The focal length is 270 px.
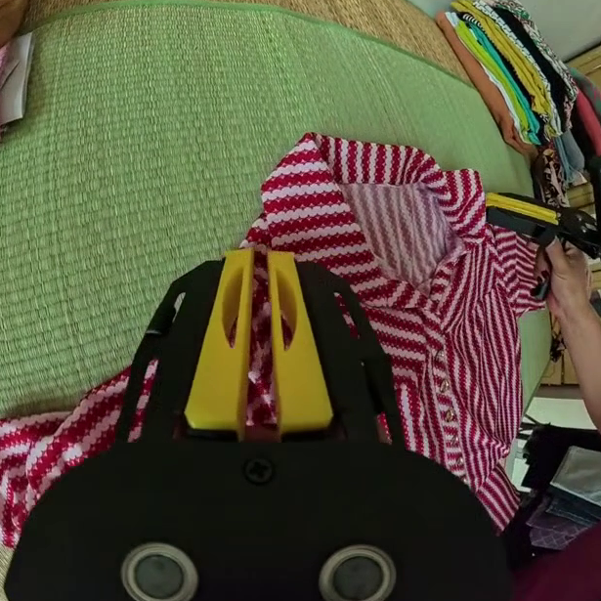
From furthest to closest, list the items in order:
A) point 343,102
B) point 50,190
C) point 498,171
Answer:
point 498,171, point 343,102, point 50,190

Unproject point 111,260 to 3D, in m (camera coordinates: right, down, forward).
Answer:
(-0.131, -0.025, 0.160)

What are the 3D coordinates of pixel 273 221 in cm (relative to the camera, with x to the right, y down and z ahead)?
(-2.1, -6.1, 20.5)

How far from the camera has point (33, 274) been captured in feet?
0.424

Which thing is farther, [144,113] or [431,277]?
[431,277]

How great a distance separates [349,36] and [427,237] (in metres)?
0.335

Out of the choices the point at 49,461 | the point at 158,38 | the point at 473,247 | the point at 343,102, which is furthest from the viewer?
the point at 473,247

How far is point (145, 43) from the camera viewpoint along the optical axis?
15.7cm

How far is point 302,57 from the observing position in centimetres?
24.4

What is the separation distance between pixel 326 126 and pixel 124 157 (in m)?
0.210

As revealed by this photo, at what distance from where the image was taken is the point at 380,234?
271mm

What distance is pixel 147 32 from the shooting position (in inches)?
6.16

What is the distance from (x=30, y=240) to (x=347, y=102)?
14.14 inches

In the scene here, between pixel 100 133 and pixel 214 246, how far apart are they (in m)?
0.134

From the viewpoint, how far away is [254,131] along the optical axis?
0.217 meters

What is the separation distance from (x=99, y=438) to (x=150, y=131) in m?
0.231

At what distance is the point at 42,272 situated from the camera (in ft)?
0.436

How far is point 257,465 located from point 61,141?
0.806ft

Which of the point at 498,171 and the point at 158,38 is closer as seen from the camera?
the point at 158,38

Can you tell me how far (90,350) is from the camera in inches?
5.99

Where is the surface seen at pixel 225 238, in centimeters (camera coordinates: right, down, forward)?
(-5.9, -4.8, 20.4)

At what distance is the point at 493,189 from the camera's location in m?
0.494
